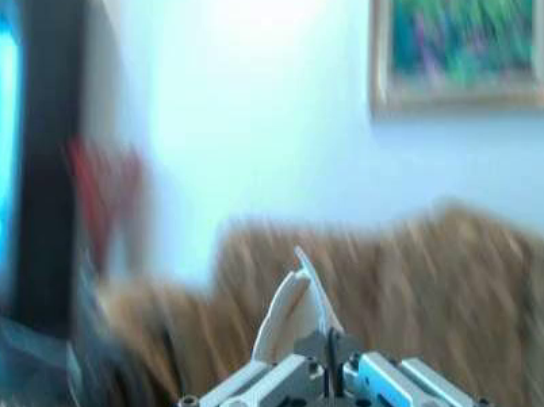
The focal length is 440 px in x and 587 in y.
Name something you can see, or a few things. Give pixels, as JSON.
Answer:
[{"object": "small white scrap", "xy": [297, 307]}]

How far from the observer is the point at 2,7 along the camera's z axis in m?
2.532

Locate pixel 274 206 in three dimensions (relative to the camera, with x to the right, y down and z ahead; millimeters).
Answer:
(14, 8, 2234)

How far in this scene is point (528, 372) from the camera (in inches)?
56.10

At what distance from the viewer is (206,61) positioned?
2462 mm

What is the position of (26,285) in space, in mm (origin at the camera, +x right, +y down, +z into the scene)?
(-1347, 340, 2492)

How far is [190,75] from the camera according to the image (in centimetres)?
250.6

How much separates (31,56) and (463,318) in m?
2.409

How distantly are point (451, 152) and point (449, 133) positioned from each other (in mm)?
64

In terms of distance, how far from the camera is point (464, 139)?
1873 millimetres

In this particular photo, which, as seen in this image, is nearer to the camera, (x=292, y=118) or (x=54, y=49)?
(x=292, y=118)

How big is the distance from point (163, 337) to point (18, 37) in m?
1.700

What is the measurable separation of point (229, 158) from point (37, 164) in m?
1.106

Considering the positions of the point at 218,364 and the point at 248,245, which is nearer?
the point at 218,364

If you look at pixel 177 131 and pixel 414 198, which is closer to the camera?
pixel 414 198

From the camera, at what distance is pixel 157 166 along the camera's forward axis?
2556 millimetres

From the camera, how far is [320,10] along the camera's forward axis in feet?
7.193

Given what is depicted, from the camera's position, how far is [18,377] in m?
1.724
